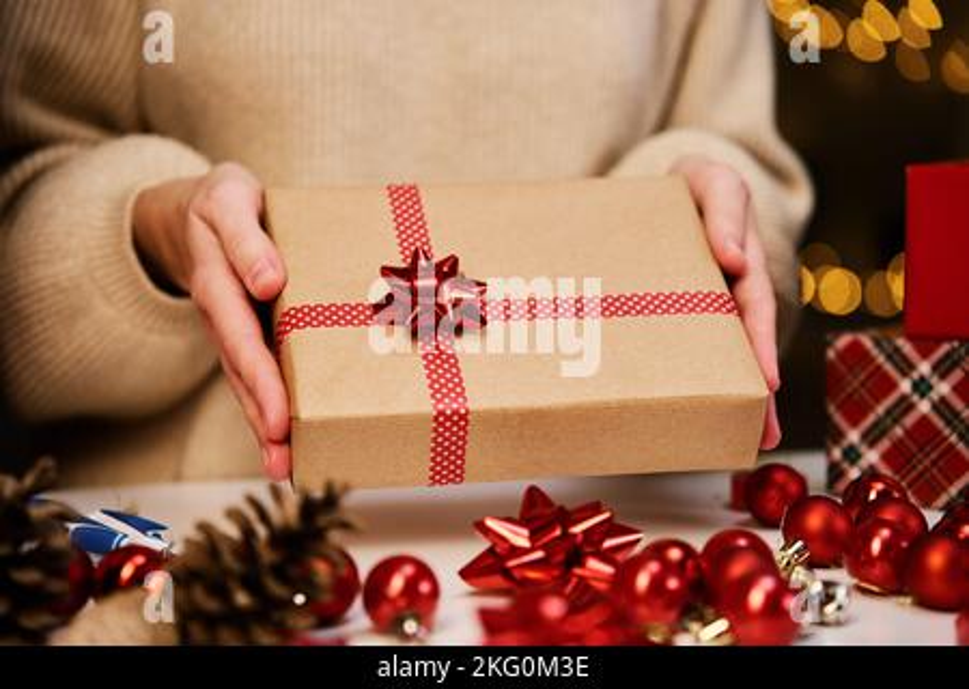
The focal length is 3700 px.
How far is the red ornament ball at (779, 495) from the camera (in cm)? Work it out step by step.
Edge pixels: (776, 462), (776, 527)
Physical size ≈ 3.0 cm
Size in pixels = 527 - 462 = 65 px
Distance = focal length × physical size / size in pixels = 3700 × 3.0 / 65 = 170.8 cm
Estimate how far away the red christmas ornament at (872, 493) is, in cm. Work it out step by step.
Edge pixels: (843, 504), (900, 482)
Physical size ≈ 2.8 cm
Size in pixels = √((900 - 843)² + (504 - 482)²) = 61 px
Distance = focal length × physical size / size in pixels = 3700 × 2.8 / 61 = 169.8 cm
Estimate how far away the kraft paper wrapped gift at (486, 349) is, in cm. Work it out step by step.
Edge pixels: (275, 342), (737, 317)
Physical size ≈ 21.0 cm
Size in pixels = √((737 - 275)² + (342 - 317)²) = 463 px
Distance = focal length × physical size / size in pixels = 3700 × 21.0 / 463 = 167.8 cm
